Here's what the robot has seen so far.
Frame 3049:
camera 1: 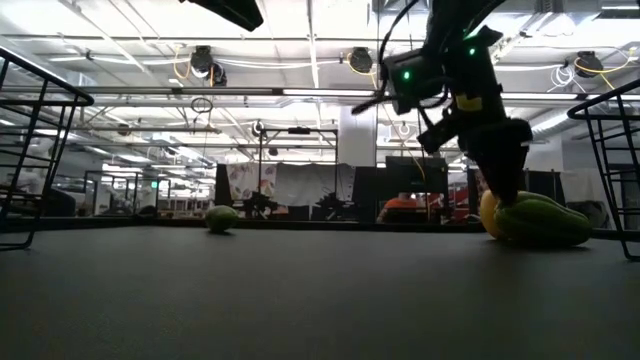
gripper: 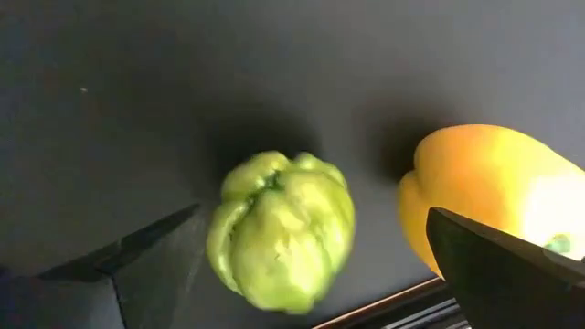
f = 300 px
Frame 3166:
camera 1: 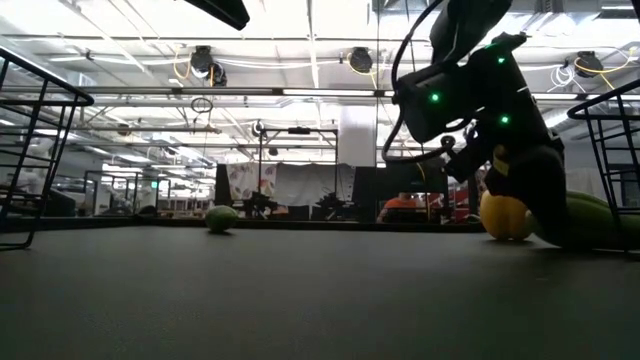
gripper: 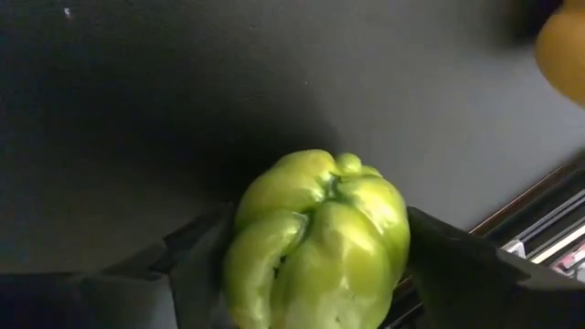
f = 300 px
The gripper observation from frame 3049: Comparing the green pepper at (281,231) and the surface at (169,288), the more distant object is the green pepper at (281,231).
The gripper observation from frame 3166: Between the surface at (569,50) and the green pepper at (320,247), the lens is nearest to the green pepper at (320,247).
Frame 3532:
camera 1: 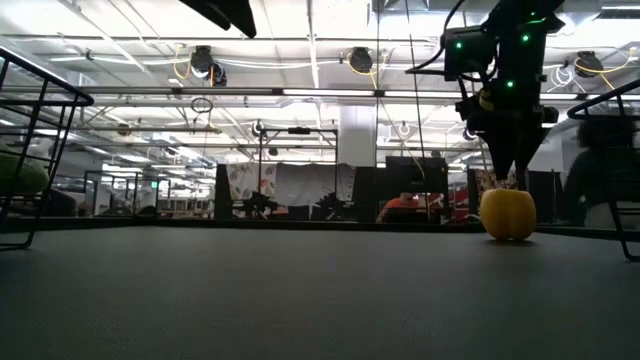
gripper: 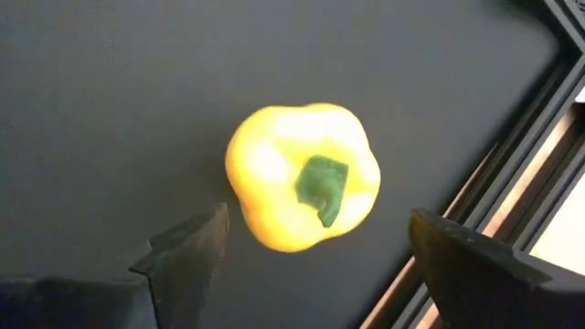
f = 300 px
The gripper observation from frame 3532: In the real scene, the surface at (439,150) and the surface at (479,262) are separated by 18.3 centimeters, point to point.
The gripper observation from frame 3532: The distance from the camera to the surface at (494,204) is 23.8 centimeters.
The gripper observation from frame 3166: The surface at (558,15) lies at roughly 11.1 centimeters from the camera.
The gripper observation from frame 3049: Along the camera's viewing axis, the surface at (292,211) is 10.9 centimeters out.
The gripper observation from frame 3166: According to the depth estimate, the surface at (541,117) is 16.7 centimeters from the camera.
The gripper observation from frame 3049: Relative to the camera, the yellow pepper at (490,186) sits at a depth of 12.0 centimeters.
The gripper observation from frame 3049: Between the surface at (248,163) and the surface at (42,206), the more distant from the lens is the surface at (42,206).
